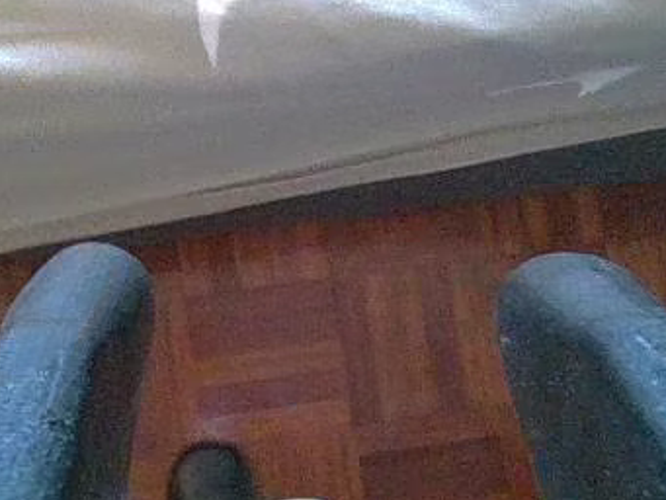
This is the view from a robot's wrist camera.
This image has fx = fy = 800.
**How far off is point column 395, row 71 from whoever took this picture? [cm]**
I'd say 29.3 cm.

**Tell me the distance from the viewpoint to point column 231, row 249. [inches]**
26.0 in.

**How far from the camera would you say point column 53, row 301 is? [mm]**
Roughly 79 mm from the viewpoint.

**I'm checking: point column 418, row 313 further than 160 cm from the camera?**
No

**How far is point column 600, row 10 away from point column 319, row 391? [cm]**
approx 44.2 cm

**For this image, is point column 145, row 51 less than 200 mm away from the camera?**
No

